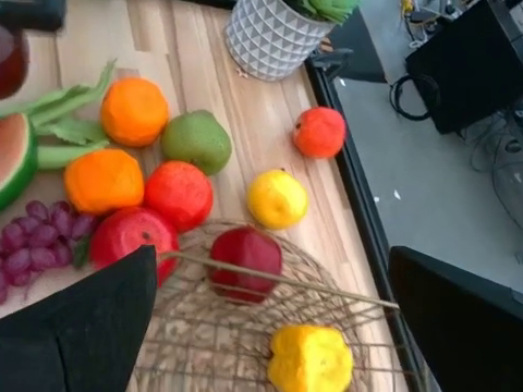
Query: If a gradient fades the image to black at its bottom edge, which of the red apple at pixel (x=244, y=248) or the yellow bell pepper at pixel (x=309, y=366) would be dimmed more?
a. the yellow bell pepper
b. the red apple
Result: a
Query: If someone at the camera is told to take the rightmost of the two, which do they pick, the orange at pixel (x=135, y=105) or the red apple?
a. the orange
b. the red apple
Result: b
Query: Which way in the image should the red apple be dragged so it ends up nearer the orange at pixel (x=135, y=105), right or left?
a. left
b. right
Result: a
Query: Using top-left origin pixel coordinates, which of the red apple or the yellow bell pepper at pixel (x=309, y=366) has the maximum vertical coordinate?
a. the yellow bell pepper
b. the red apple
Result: a
